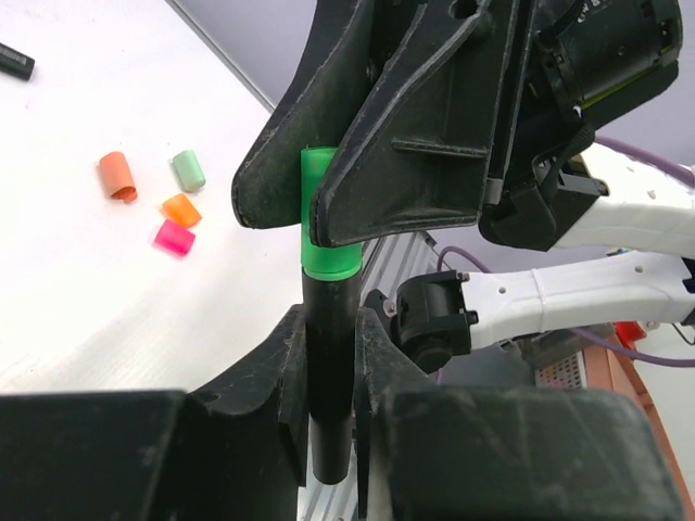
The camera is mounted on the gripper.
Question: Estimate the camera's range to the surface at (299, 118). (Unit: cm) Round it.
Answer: ~11 centimetres

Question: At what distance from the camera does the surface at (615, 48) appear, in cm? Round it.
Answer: ~19 centimetres

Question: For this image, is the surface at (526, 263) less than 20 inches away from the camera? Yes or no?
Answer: No

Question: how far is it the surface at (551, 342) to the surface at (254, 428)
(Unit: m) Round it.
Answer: ~0.76 metres

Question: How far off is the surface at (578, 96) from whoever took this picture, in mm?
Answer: ~207 millimetres

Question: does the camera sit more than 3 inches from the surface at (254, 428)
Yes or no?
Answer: No

